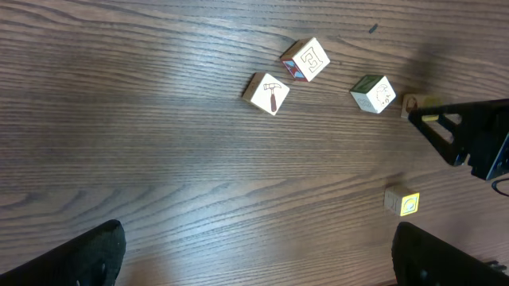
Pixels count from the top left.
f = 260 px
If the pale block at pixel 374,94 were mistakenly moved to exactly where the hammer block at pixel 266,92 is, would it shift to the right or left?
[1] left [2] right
[1]
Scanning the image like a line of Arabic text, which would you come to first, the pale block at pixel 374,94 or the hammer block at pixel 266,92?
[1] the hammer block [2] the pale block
[2]
